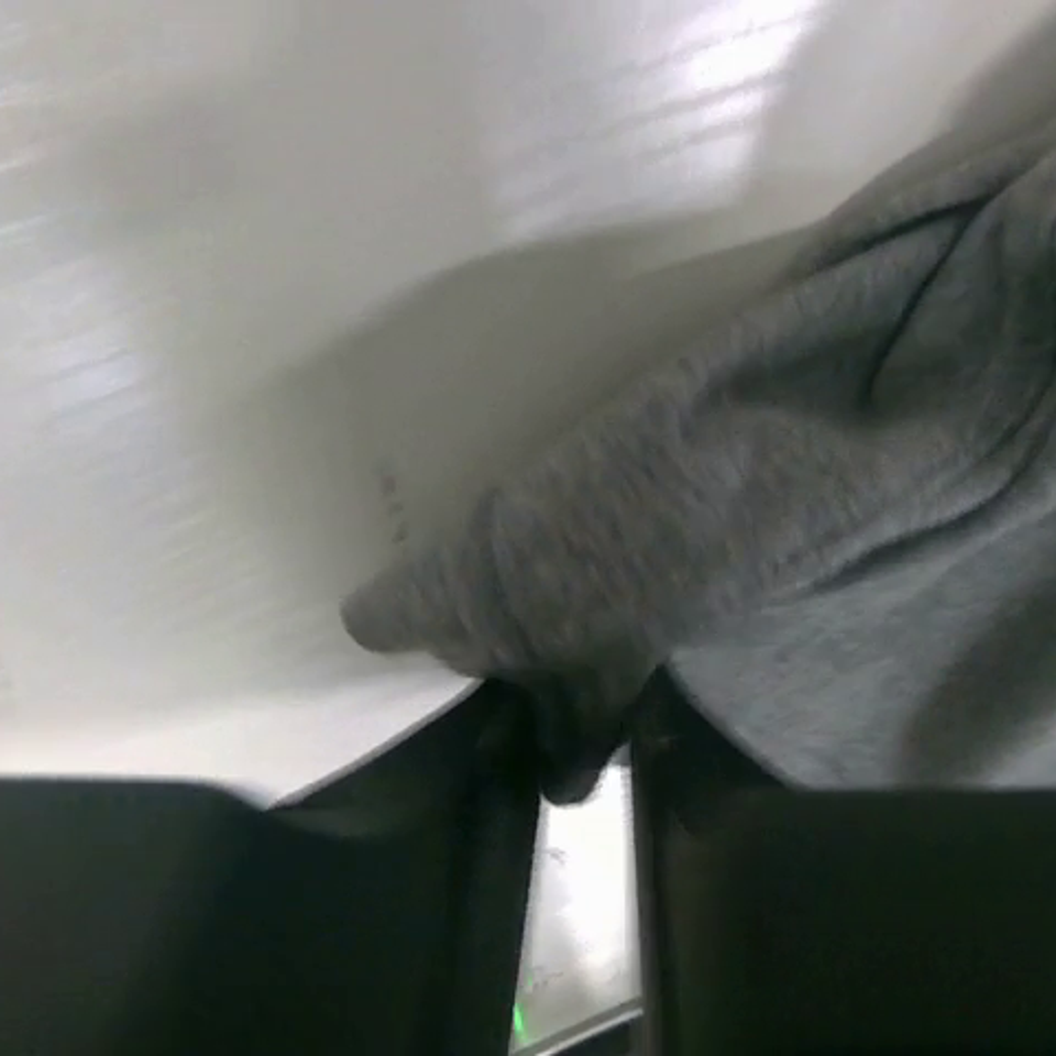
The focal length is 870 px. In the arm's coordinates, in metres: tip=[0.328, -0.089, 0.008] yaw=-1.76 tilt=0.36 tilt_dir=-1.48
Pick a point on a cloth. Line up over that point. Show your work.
Cloth: at (969, 515)
Spot straight below the gripper: (585, 632)
Gap right in the picture ≈ 0.055 m
Gap up in the picture ≈ 0.028 m
Picture right, in the arm's axes = (cos(yaw), sin(yaw)) = (cos(-1.76), sin(-1.76)) = (-0.188, -0.982)
Picture up, in the arm's axes = (-sin(yaw), cos(yaw)) = (0.982, -0.188)
Move = gap right × picture right + gap up × picture up = 0.055 × (-0.188, -0.982) + 0.028 × (0.982, -0.188) = (0.017, -0.059) m
New position = tip + move = (0.328, -0.089) + (0.017, -0.059) = (0.345, -0.148) m
Distance to move = √(0.017² + (-0.059)²) = 0.061 m
Lined up to begin with (within 0.02 m)? 0.061 ≥ 0.02, so no
